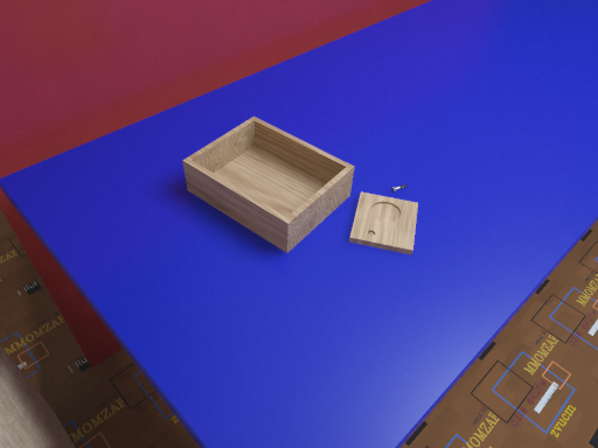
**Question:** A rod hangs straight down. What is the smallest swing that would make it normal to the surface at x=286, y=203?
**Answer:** 0 degrees

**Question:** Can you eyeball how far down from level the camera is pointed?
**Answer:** 46 degrees

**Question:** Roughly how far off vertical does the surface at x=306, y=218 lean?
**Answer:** 0 degrees

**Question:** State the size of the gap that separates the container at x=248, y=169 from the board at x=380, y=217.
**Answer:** 15 mm

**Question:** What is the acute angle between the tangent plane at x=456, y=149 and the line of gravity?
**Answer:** 90 degrees

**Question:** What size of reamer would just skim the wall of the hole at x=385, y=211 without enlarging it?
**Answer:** 44 mm

